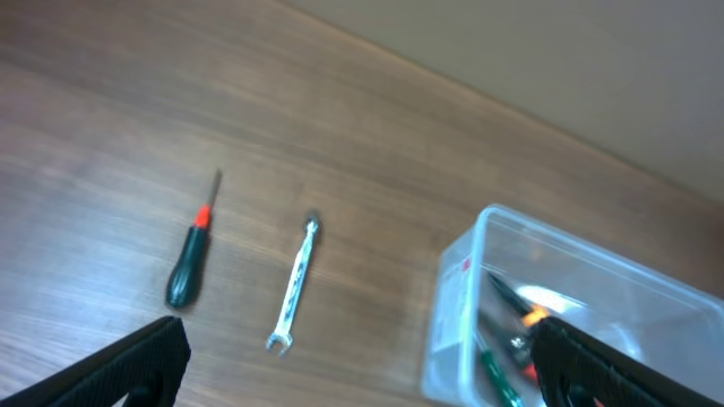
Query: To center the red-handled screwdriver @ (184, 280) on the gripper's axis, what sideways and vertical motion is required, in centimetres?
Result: left by 15.5 / down by 12.7
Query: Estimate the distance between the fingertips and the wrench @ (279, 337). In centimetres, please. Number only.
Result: 26.6
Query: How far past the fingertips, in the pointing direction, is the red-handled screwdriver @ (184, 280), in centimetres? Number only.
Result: 18.5
